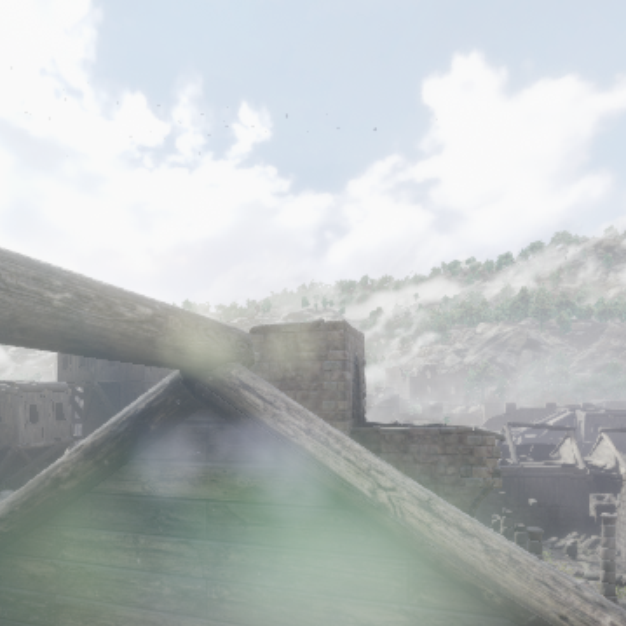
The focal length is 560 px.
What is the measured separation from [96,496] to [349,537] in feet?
7.15

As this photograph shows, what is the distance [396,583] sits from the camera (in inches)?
141

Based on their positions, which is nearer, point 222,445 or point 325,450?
point 325,450

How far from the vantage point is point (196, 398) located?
4.20m

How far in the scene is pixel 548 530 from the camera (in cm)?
3693

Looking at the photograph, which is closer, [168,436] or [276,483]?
[276,483]

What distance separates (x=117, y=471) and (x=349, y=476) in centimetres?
200

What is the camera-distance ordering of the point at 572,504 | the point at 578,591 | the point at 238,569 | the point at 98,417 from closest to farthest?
the point at 578,591 < the point at 238,569 < the point at 98,417 < the point at 572,504

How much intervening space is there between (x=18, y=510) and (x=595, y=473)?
46.0 metres

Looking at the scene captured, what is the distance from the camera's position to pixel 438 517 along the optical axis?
3508mm

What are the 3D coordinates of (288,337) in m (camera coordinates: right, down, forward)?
(-1.17, 1.22, 24.31)

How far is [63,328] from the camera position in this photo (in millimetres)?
2754

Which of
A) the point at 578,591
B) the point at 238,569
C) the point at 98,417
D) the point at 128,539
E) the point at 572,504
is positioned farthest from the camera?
the point at 572,504

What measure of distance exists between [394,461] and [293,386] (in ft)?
17.5

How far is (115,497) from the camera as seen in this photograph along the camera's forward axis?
431cm

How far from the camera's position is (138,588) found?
410 centimetres

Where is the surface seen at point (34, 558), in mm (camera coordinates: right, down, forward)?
(-2492, 2200, 4443)

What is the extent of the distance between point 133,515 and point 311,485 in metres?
1.56

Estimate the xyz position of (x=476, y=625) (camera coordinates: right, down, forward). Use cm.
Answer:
(102, 198, 341)

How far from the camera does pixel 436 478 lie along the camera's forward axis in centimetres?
2324

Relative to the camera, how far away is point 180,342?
11.9 feet

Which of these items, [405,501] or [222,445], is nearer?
[405,501]

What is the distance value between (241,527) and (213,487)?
1.22ft
